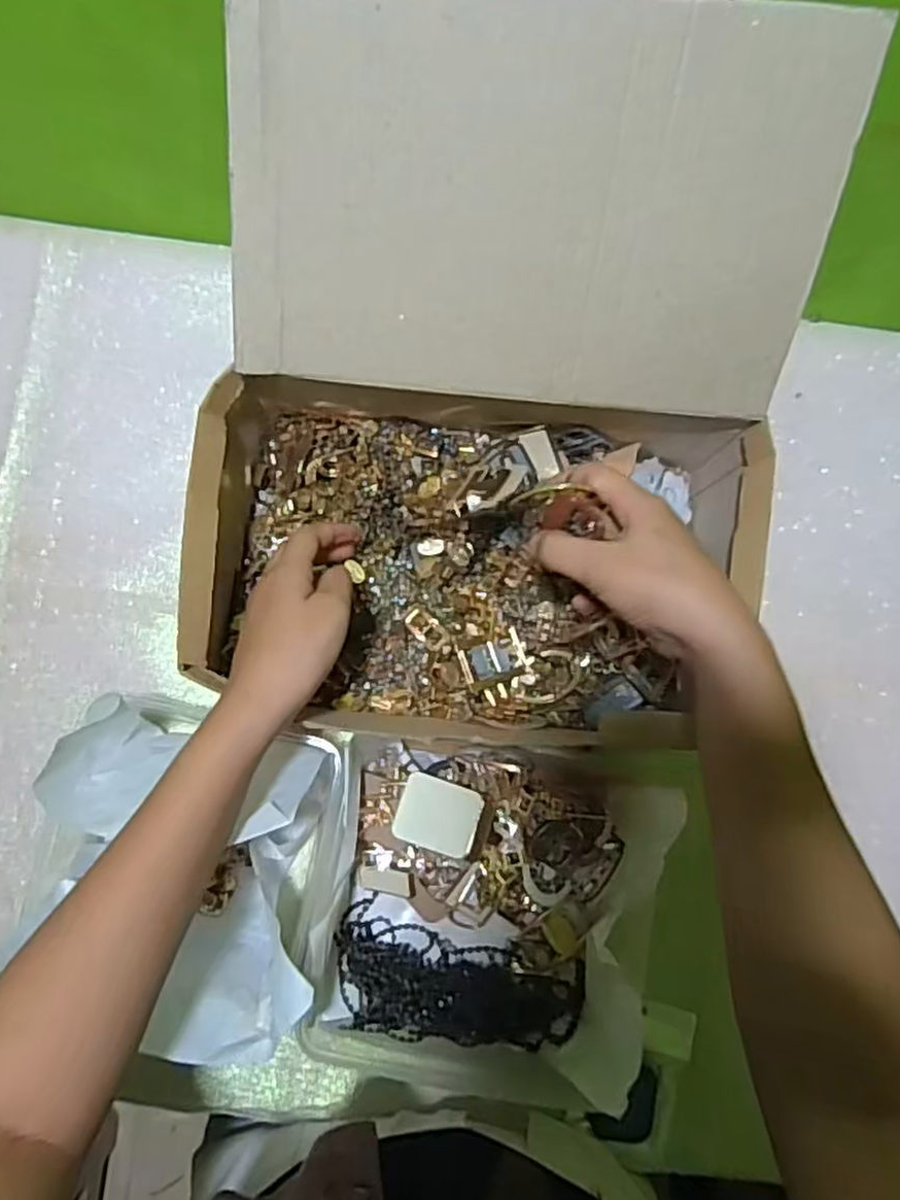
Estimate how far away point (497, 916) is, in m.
0.427
